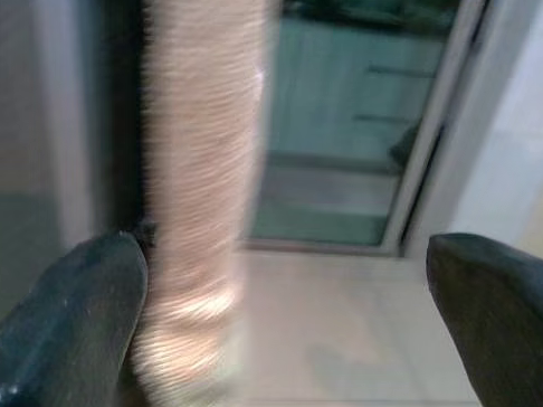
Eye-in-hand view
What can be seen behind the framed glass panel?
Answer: A pale, cabinet-like unit with dark horizontal lines is behind the framed glass panel.
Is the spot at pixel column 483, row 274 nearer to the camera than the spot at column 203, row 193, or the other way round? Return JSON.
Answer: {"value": "spot at pixel column 483, row 274"}
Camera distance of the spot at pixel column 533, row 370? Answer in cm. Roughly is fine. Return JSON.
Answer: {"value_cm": 7}
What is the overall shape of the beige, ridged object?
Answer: It is a long, upright shape resembling a cylinder.
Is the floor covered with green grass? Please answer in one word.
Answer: No
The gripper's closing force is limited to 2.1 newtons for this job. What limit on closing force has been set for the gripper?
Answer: The closing force is limited to 2.1 newtons.
